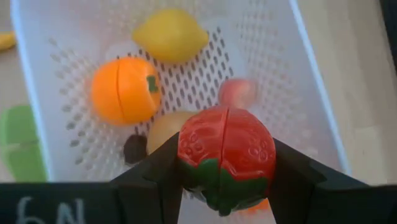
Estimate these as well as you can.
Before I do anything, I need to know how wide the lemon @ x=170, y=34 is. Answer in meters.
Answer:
0.043 meters
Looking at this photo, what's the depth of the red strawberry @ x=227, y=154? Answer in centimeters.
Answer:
7.1 centimeters
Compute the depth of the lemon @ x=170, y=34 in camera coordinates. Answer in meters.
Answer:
0.148 meters
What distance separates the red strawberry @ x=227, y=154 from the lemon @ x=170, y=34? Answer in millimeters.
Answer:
110 millimeters
